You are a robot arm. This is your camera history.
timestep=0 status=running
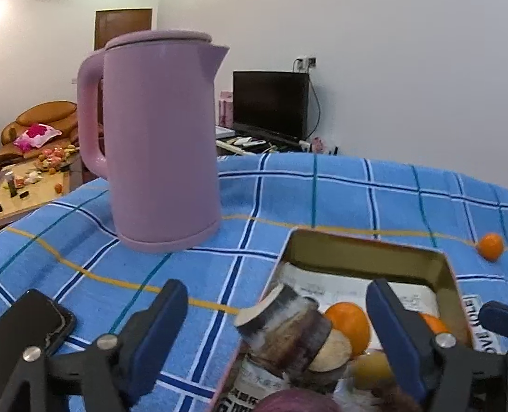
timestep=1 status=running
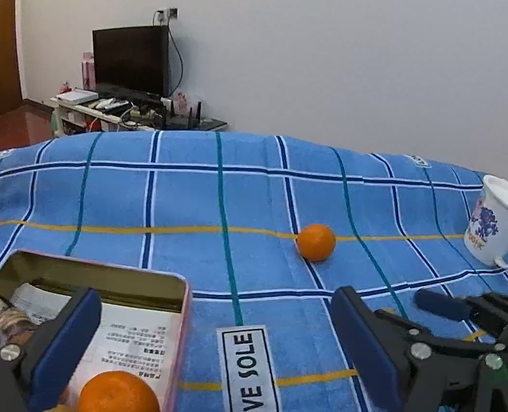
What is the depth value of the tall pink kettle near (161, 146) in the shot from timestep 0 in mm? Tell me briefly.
It's 262mm away.
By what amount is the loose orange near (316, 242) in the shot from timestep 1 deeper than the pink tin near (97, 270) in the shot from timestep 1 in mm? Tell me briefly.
91mm behind.
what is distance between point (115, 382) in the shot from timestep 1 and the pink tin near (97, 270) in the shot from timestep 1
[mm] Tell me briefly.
Straight line: 89mm.
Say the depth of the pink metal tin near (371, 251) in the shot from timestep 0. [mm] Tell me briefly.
246mm or so.
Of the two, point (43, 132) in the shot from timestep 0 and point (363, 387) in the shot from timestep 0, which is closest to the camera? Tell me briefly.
It's point (363, 387) in the shot from timestep 0.
